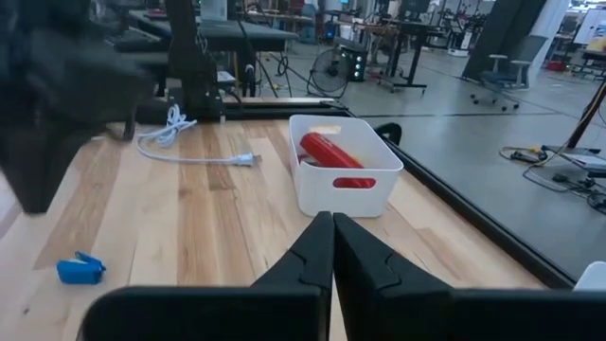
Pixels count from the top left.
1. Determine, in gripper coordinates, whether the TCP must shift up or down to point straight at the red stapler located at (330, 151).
down
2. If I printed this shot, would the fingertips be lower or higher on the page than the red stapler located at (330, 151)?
lower
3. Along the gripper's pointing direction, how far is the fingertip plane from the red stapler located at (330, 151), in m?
~0.368 meters
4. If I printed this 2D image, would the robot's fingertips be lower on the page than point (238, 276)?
no
